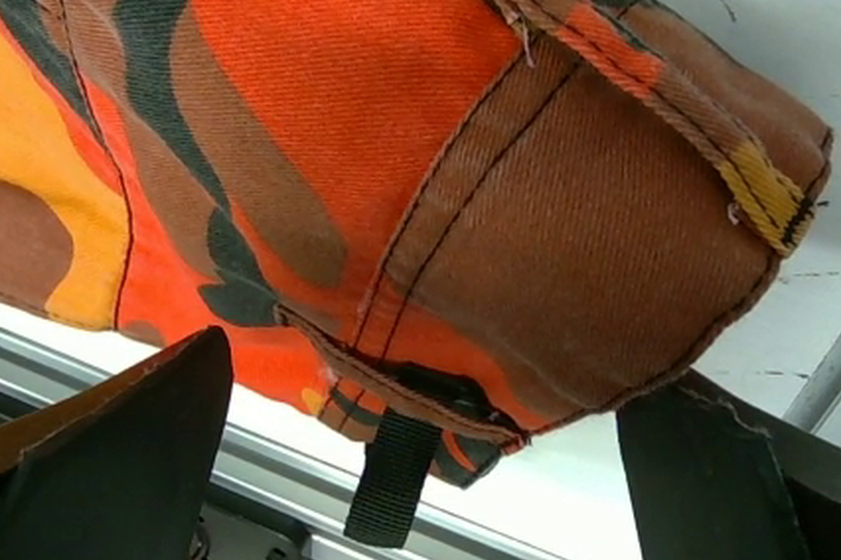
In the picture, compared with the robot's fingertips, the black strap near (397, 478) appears lower.
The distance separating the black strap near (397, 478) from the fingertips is 37 mm.
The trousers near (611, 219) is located 56 mm from the end effector's fingertips.
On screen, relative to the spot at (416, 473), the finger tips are higher.
